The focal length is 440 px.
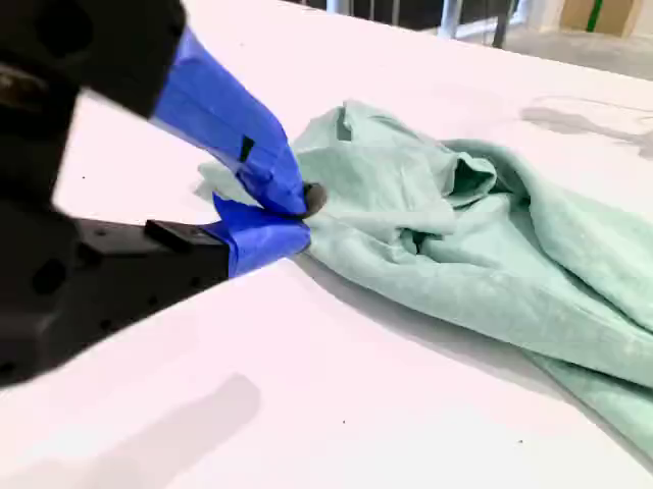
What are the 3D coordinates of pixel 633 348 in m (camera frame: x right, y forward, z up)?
(0.091, 0.144, -0.040)

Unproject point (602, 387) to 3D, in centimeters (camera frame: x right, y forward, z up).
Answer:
(8.3, 14.7, -5.5)

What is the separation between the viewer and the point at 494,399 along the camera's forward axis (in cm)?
14.7

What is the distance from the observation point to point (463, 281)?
0.532ft

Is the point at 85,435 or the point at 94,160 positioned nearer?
the point at 85,435

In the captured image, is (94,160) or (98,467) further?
(94,160)

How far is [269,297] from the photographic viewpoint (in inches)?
7.19

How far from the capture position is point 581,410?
14.5 cm

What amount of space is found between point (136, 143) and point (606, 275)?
295mm

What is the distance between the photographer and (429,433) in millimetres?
136

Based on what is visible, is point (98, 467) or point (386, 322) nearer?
point (98, 467)

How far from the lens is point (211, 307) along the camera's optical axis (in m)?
0.18

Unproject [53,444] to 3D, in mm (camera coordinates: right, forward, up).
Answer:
(-84, 128, -65)

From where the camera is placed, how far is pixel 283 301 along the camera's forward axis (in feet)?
0.59

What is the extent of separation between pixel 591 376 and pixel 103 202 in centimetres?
24.3

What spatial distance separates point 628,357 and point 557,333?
2.1cm

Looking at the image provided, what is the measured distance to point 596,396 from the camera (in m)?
0.14

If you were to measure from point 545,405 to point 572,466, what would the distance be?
0.02 m

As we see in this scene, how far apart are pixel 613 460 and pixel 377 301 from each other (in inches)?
3.69

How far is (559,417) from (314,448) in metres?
0.08

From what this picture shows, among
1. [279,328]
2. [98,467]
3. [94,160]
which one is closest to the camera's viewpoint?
[98,467]

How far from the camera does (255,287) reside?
0.19 metres

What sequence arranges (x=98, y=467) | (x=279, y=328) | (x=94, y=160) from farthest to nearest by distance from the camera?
(x=94, y=160), (x=279, y=328), (x=98, y=467)
